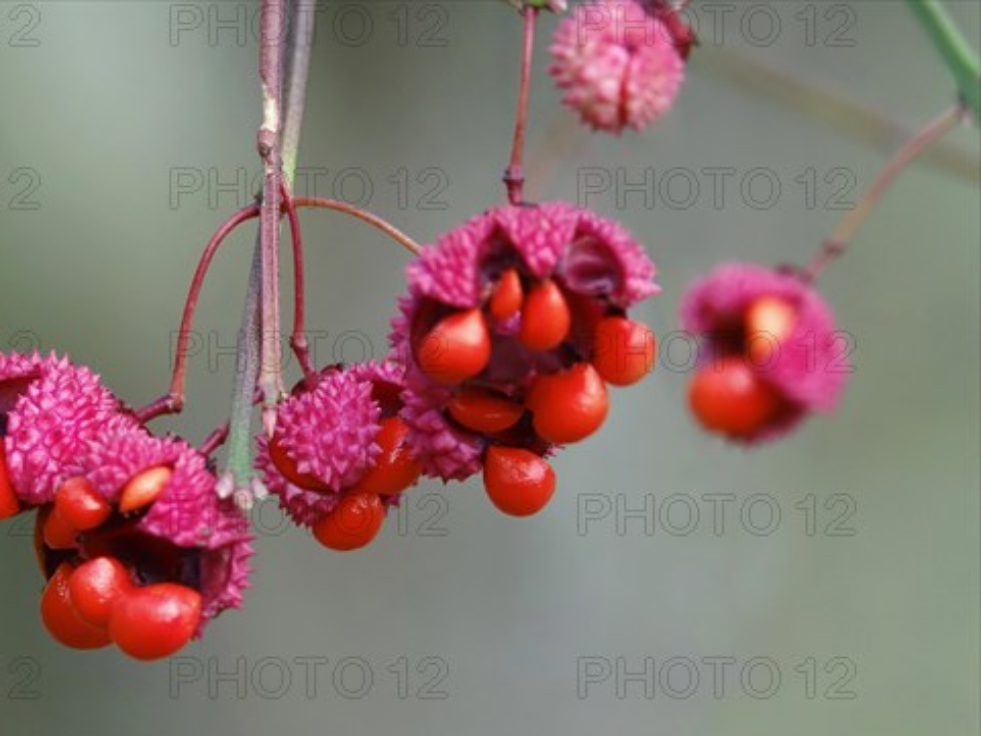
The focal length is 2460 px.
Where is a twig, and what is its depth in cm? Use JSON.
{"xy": [880, 190], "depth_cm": 13.1}
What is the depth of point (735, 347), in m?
0.140
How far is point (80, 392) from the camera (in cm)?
15.8
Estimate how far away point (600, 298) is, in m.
0.147
